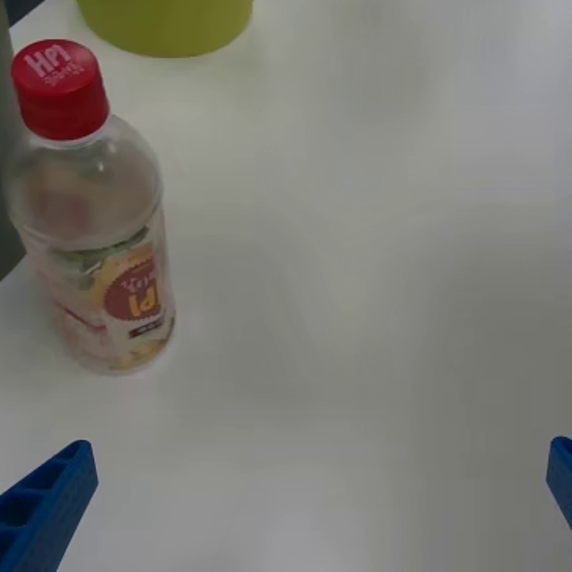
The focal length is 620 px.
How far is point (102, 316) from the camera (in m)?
0.316
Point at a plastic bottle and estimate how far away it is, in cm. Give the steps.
Location: (88, 223)
Opposite edges: (11, 213), (160, 198)
Size in pixels = sqrt((160 - 11)**2 + (213 - 198)**2) = 150 px
Actual size ~ 6.1 cm
Distance = focal length * actual size / size in pixels = 620 * 6.1 / 150 = 25.2 cm
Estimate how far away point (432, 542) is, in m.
0.354
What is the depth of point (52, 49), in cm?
22.4
